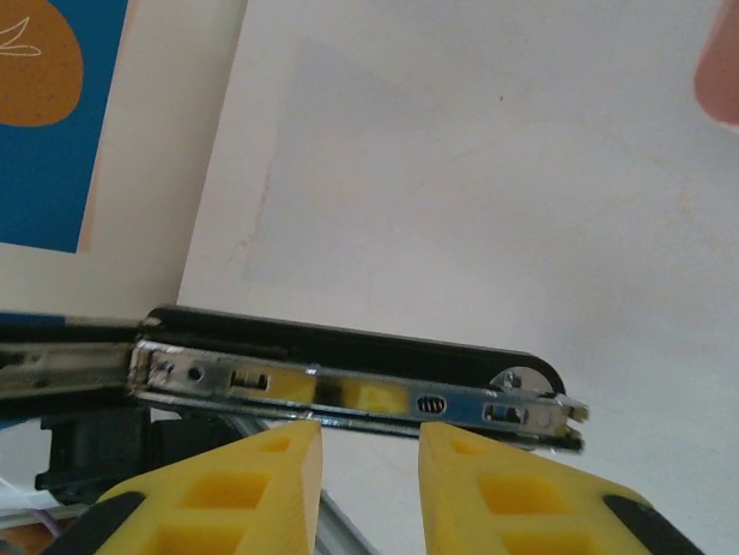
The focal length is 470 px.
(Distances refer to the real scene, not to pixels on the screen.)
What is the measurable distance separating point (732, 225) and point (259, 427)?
0.378 meters

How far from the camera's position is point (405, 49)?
34.5 centimetres

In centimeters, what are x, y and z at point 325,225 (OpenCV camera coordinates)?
(-3.7, -4.3, 39.5)

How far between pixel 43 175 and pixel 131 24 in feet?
0.755

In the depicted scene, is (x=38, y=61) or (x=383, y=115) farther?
(x=38, y=61)

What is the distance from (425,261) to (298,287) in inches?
5.97

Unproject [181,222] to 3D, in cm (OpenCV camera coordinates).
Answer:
(-28.7, -8.4, 71.3)

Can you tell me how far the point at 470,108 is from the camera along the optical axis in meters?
0.286

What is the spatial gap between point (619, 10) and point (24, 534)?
91.2 centimetres

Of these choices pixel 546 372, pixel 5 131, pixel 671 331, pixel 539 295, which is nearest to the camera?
pixel 546 372

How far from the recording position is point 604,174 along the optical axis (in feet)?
0.710

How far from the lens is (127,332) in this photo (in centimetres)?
12.4

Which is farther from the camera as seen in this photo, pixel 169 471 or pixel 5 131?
pixel 5 131

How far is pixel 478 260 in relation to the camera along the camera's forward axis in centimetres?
26.5

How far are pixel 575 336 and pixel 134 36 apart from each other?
674 millimetres

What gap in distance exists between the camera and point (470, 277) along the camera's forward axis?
0.878 feet

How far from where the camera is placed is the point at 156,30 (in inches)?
24.91

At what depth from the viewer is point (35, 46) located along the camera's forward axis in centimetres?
56.0

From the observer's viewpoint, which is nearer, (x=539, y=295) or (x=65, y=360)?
(x=65, y=360)

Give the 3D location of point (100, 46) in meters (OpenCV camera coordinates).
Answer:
(-0.350, -0.300, 0.599)

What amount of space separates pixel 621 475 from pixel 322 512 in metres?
0.223

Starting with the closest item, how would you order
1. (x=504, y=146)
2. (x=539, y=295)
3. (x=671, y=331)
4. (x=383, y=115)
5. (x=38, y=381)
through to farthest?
(x=38, y=381) → (x=671, y=331) → (x=539, y=295) → (x=504, y=146) → (x=383, y=115)

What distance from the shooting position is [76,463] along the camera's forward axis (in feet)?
1.218
